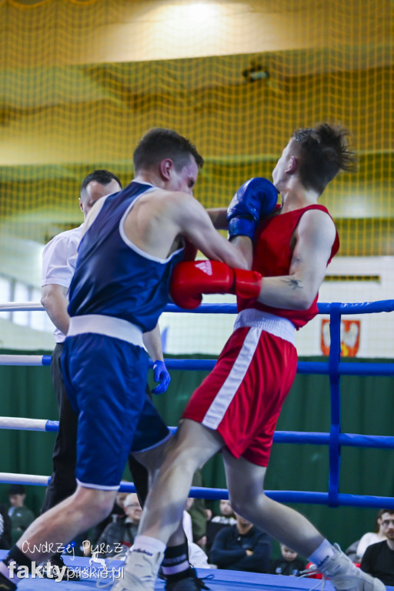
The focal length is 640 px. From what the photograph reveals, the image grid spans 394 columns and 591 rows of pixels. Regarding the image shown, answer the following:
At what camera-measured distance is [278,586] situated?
250 centimetres

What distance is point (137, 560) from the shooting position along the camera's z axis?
171 cm

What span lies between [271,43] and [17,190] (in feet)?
17.8

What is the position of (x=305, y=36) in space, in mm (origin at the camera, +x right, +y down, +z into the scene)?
(1039, -2489, 6188)

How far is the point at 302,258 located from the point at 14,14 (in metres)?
5.95

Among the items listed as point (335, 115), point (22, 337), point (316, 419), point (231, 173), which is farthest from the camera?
point (22, 337)

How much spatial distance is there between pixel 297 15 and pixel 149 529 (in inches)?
220

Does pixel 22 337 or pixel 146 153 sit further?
pixel 22 337

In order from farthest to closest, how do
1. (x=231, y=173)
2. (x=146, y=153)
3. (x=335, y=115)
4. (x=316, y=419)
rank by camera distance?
(x=231, y=173)
(x=335, y=115)
(x=316, y=419)
(x=146, y=153)

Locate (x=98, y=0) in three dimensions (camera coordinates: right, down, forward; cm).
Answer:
(-98, -296, 645)

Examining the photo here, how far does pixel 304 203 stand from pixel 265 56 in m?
5.18

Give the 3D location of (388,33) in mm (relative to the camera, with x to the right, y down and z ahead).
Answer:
(1828, -2505, 6152)

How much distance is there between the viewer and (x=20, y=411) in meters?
6.26

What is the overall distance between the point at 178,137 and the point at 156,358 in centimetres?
93

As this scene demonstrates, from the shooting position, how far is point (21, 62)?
706cm

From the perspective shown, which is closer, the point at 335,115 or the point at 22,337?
the point at 335,115

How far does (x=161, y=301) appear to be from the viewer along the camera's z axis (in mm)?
1958

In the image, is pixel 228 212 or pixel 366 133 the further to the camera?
pixel 366 133

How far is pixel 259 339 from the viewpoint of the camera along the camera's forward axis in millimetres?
2020

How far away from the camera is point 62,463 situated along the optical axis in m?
2.48

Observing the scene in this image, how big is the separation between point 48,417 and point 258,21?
14.1 feet

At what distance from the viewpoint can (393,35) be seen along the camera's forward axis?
6.13 m

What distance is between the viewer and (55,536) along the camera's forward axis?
1.75 meters
